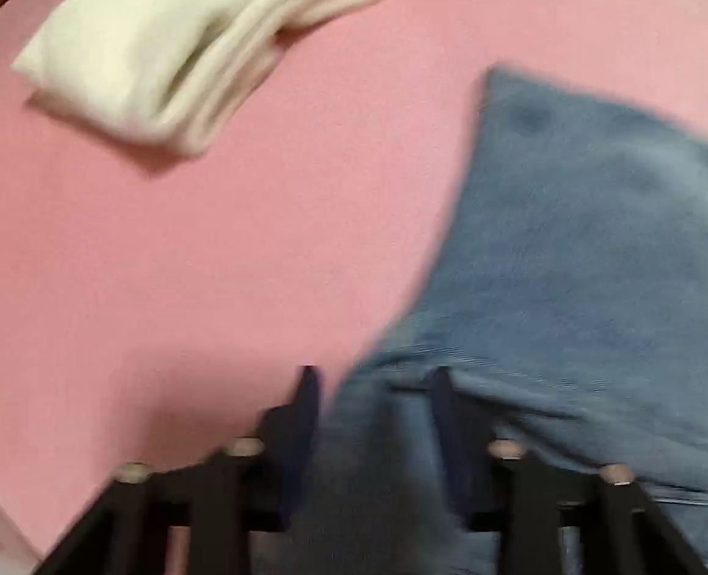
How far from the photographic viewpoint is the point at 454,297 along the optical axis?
5.42 inches

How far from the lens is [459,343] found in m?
0.135

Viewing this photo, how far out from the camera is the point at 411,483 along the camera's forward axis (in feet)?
0.393

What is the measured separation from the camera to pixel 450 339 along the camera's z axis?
135 millimetres

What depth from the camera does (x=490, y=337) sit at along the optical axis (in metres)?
0.135

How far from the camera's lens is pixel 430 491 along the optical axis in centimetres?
11.8

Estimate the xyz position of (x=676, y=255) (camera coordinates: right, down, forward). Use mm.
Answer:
(161, -16, 136)

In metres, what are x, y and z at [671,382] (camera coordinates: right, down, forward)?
(0.147, 0.045, 0.124)

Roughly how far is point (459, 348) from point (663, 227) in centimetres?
12.8

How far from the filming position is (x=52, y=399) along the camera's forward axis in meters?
0.146

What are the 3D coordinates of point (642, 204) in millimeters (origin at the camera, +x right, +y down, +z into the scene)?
(143, -41, 143)

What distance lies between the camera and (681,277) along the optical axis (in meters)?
0.134

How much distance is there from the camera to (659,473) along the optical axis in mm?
112
